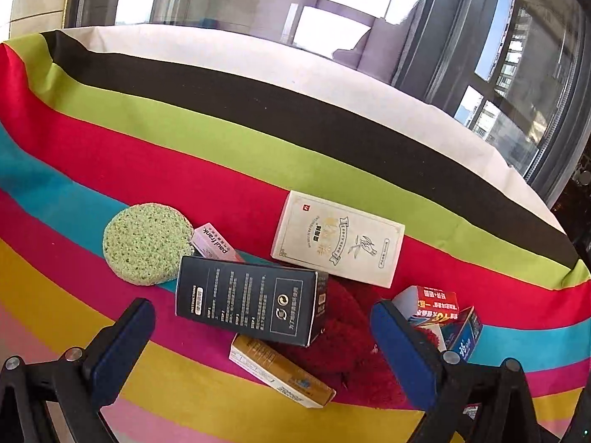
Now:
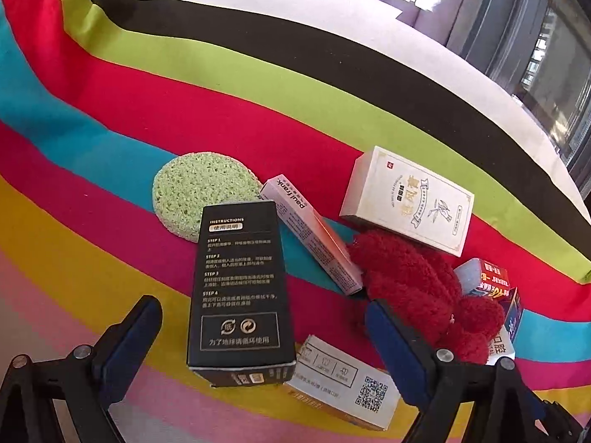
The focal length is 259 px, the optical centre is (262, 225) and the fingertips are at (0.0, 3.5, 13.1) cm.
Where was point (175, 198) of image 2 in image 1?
[119, 248]
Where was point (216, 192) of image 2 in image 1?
[154, 241]
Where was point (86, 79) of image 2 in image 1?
[51, 134]
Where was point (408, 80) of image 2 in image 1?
[332, 118]
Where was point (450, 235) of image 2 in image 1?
[375, 269]
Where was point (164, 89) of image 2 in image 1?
[116, 143]
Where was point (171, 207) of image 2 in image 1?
[115, 256]
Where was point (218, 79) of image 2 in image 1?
[158, 133]
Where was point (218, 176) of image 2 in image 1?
[156, 226]
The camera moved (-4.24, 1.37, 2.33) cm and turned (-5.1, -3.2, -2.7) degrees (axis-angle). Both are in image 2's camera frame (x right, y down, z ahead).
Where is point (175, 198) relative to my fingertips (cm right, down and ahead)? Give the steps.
Match in image 1: (119, 248)
Lens distortion: too large to triangulate
Depth ≈ 15.9 cm
Right of the camera ≈ -5.6 cm
Down from the camera ≈ -1.7 cm
Offset = (right, down, depth) - fingertips = (-5.6, -1.7, 15.9) - (0.0, 3.5, 13.1) = (-5.6, -5.2, 2.8) cm
Between the fingers? no
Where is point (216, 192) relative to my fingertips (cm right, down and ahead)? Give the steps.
Match in image 1: (154, 241)
Lens distortion: too large to triangulate
Depth ≈ 17.0 cm
Right of the camera = (x - centre x) · depth / focal length = (216 - 262) · 17.0 / 259 = -3.0 cm
Down from the camera = (y - centre y) · depth / focal length = (192 - 225) · 17.0 / 259 = -2.2 cm
Offset = (right, down, depth) - fingertips = (-3.0, -2.2, 17.0) - (0.0, 3.5, 13.1) = (-3.0, -5.7, 3.9) cm
Between the fingers? no
